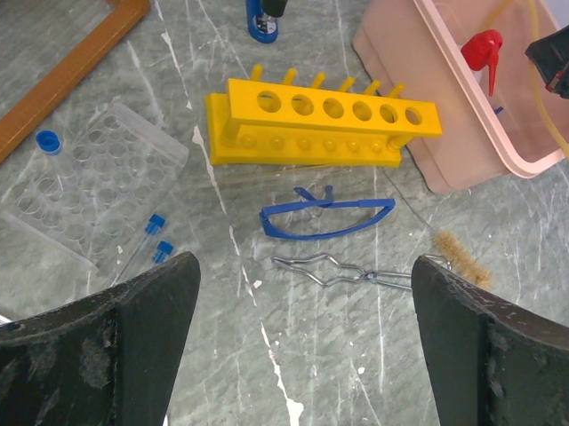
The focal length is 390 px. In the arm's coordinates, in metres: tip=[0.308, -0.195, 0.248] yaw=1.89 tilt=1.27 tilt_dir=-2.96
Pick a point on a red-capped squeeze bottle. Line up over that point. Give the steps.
Red-capped squeeze bottle: pixel (482, 48)
Spot straight below the gripper: (209, 314)
Offset right in the picture ≈ 0.233 m
Offset up in the picture ≈ 0.277 m
Picture right, in the arm's axes = (cos(yaw), sin(yaw)) = (cos(1.89), sin(1.89)) = (-0.314, 0.949)
Picture up, in the arm's axes = (-sin(yaw), cos(yaw)) = (-0.949, -0.314)
Move = offset right × picture right + offset up × picture up = 0.233 × (-0.314, 0.949) + 0.277 × (-0.949, -0.314) = (-0.336, 0.134) m
Target = tip + move = (0.308, -0.195) + (-0.336, 0.134) = (-0.028, -0.061) m
Length of the move = √((-0.336)² + 0.134²) = 0.362 m
Lined up before moving (within 0.02 m)? 0.362 ≥ 0.02, so no
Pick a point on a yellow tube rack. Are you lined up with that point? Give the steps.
Yellow tube rack: pixel (283, 123)
Spot straight below the gripper: (209, 314)
Offset right in the picture ≈ 0.032 m
Offset up in the picture ≈ 0.159 m
Picture right, in the arm's axes = (cos(yaw), sin(yaw)) = (cos(1.89), sin(1.89)) = (-0.314, 0.949)
Picture up, in the arm's axes = (-sin(yaw), cos(yaw)) = (-0.949, -0.314)
Move = offset right × picture right + offset up × picture up = 0.032 × (-0.314, 0.949) + 0.159 × (-0.949, -0.314) = (-0.161, -0.020) m
Target = tip + move = (0.308, -0.195) + (-0.161, -0.020) = (0.147, -0.215) m
Length of the move = √((-0.161)² + (-0.020)²) = 0.162 m
Lined up (within 0.02 m)? 0.162 ≥ 0.02, so no
